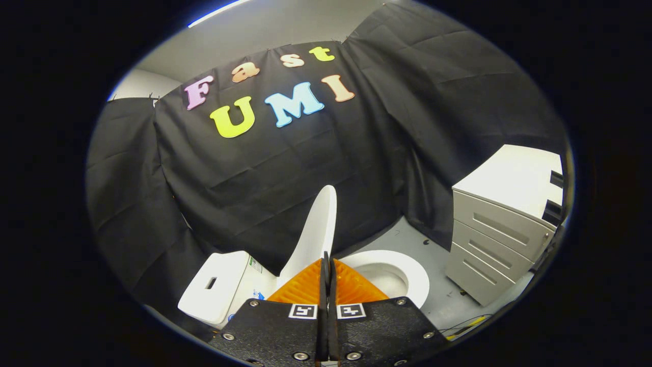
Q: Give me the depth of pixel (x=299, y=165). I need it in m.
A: 1.073 m.
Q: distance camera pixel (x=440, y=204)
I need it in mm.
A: 996 mm.
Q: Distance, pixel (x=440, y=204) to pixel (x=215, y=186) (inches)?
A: 60.7 in.
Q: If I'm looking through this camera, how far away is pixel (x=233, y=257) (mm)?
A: 437 mm.
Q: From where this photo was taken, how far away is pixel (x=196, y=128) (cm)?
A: 82.1 cm.
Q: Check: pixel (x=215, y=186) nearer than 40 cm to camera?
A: No.
